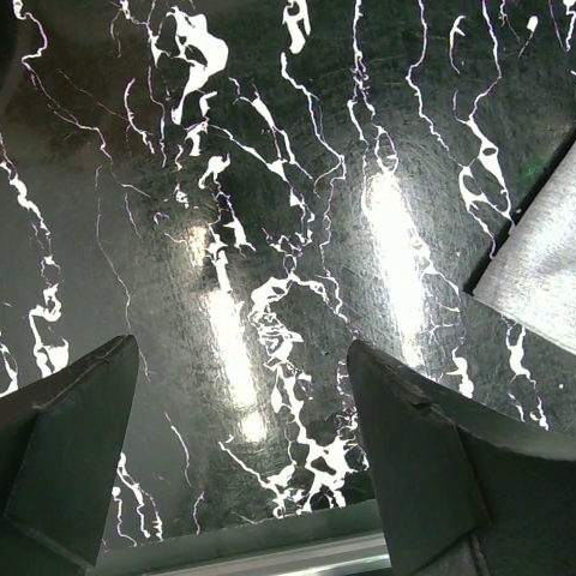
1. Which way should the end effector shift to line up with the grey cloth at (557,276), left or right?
For the grey cloth at (557,276), it's right.
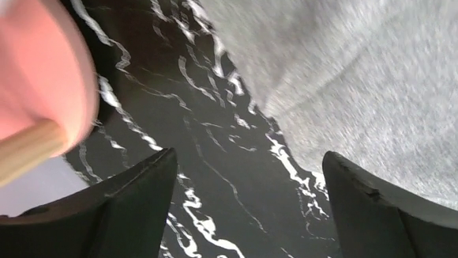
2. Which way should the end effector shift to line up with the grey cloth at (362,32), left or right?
For the grey cloth at (362,32), it's right.
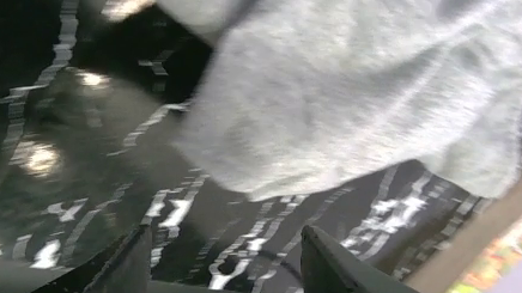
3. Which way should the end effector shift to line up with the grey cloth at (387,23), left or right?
For the grey cloth at (387,23), it's right.
